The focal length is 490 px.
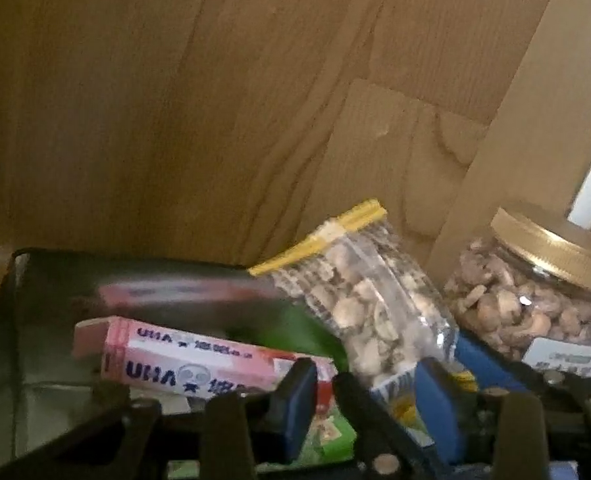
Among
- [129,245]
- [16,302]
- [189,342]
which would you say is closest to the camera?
[16,302]

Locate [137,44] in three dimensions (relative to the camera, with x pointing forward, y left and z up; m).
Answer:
(0.234, 0.085, 0.101)

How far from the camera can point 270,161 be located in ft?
0.89

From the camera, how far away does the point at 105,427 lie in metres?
0.09

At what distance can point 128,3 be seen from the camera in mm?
223

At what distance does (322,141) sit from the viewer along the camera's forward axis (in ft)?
0.88

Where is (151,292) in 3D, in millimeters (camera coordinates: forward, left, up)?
(225, 69, -24)

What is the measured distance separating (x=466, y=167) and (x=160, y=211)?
0.18 meters

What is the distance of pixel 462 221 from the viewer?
300mm

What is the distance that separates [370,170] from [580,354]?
0.16 metres

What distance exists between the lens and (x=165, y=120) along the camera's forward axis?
0.837 ft

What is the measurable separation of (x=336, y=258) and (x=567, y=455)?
0.362 feet

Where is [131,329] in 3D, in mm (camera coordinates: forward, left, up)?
(214, 76, -40)

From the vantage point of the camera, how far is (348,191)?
0.928 feet

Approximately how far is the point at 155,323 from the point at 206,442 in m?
0.16

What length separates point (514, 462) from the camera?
0.219ft

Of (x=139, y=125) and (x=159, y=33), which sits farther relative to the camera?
(x=139, y=125)

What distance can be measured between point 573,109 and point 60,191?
0.32 m

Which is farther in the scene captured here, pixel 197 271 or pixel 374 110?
pixel 374 110

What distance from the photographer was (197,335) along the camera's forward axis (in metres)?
0.24

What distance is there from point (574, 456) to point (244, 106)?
0.741 feet

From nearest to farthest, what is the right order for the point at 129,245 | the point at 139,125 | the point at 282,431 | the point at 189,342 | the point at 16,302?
the point at 282,431
the point at 16,302
the point at 189,342
the point at 139,125
the point at 129,245

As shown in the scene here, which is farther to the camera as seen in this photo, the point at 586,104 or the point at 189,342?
the point at 586,104
